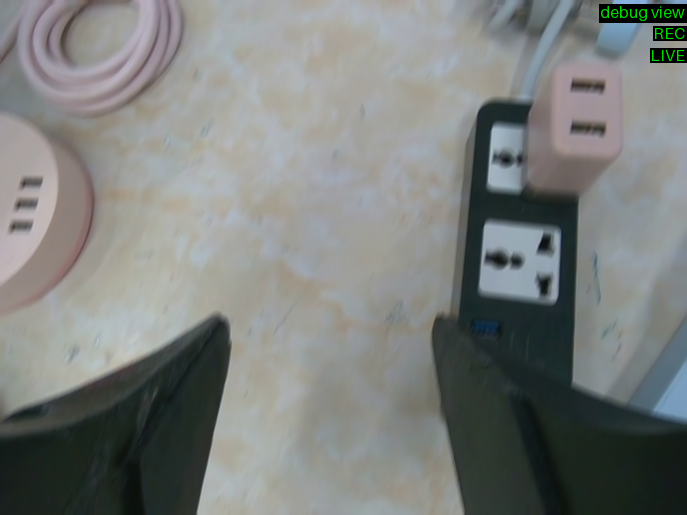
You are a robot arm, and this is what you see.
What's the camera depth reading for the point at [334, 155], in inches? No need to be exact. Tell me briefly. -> It's 10 in away.
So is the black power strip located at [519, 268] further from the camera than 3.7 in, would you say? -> yes
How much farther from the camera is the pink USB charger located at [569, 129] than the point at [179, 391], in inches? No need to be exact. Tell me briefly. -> Around 3 in deeper.
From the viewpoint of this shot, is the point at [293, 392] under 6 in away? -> no
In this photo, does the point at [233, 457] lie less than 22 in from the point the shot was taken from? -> yes
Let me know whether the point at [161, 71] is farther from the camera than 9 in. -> yes
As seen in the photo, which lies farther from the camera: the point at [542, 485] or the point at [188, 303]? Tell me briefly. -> Looks like the point at [188, 303].
